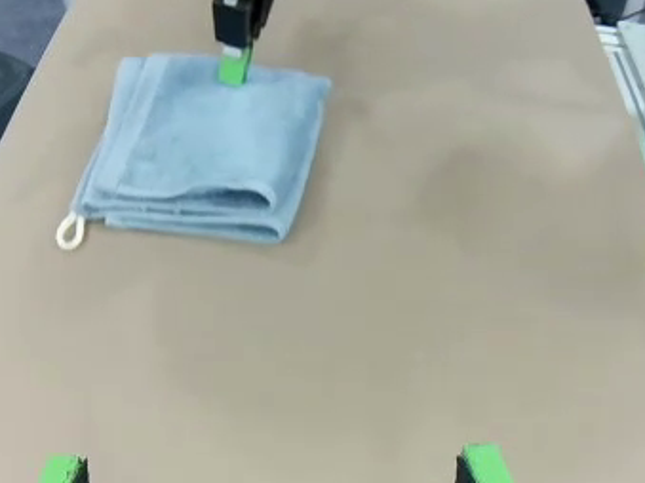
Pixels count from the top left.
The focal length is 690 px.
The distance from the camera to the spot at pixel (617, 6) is 91.9 inches.
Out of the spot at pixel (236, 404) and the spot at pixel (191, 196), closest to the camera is the spot at pixel (236, 404).
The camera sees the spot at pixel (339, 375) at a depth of 18.0 inches.
